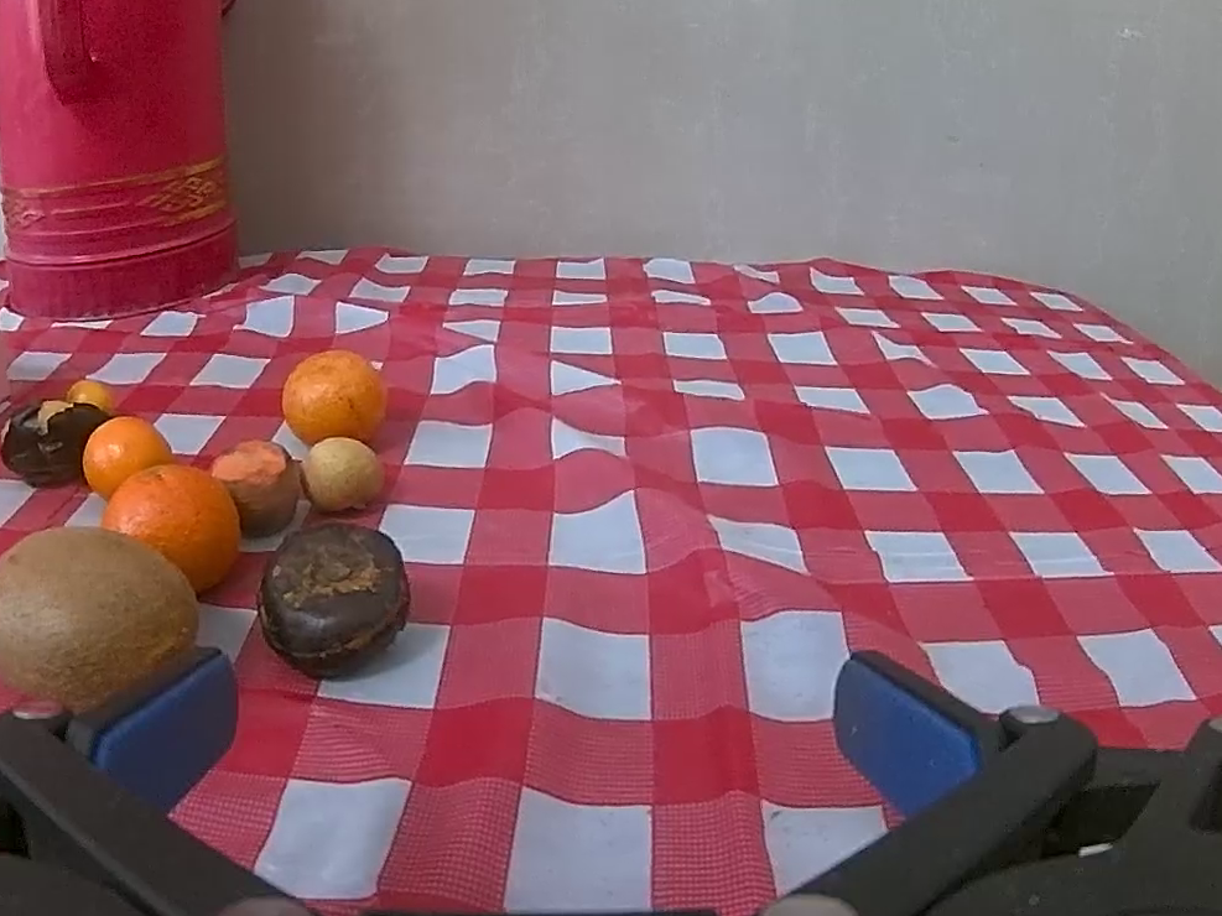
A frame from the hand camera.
1. If the wrist camera were aimed at the yellowish fruit @ (339, 474), which way should it pan to aim at the kiwi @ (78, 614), right or left?
left
2. For a loop over y counting up from 0 in top-left-origin pixel coordinates, which is reached first, the yellowish fruit @ (339, 474) or the kiwi?
the yellowish fruit
3. If a detector's box for the yellowish fruit @ (339, 474) landed squarely on the kiwi, is the box displaced to the left or right of where it belongs?
left
4. Would a camera move just long enough to touch the yellowish fruit @ (339, 474) be too short to touch the kiwi?
no
5. Sharing only one half of the picture, left or right, which half would mostly show the dark fruit @ (332, 586)?
left
